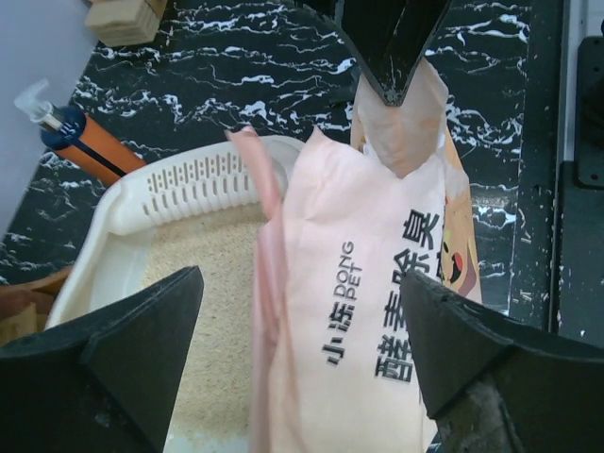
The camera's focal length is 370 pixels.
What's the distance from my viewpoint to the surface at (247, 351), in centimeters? 40.1 cm, roughly.
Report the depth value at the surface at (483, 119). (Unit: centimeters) It's about 44.7 cm away.
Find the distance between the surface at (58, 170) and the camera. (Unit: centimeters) About 58.2 cm from the camera.
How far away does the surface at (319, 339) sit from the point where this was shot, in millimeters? About 188 mm.
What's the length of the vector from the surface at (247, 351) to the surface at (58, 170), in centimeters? About 44.1 cm.
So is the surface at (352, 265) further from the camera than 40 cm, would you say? no
